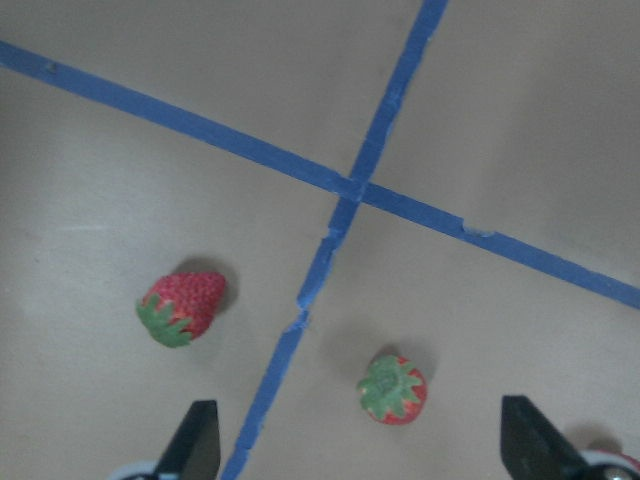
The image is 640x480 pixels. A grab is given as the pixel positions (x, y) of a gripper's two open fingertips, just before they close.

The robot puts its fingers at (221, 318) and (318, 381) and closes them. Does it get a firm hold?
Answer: No

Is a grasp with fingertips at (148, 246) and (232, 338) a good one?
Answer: Yes

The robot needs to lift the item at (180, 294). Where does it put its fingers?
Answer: [[131, 265], [238, 322]]

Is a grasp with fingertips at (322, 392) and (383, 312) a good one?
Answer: No

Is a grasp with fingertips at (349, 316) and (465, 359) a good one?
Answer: No

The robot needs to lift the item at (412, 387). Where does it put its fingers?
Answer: [[336, 395], [439, 360]]

